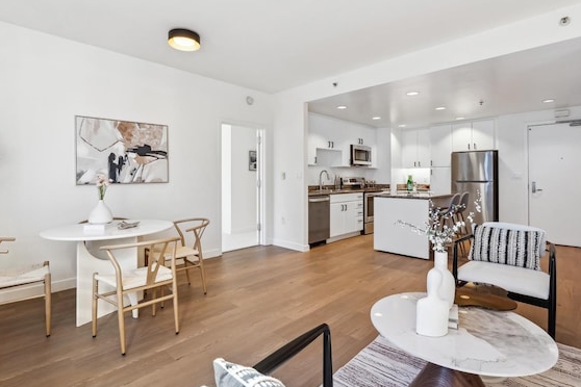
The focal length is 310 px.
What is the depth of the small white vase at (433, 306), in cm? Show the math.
Edges: (435, 267), (428, 336)
True span ≈ 32.7 cm
Apparent span = sqrt((435 - 428)^2 + (336 - 267)^2) = 69 px
Distance from the camera = focal length * true span / apparent span = 310 * 32.7 / 69 = 146.9 cm
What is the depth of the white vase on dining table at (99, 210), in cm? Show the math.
Edges: (88, 217), (113, 217)
True span ≈ 22.1 cm
Apparent span = 113 - 88 = 25 px
Distance from the camera = focal length * true span / apparent span = 310 * 22.1 / 25 = 274.0 cm
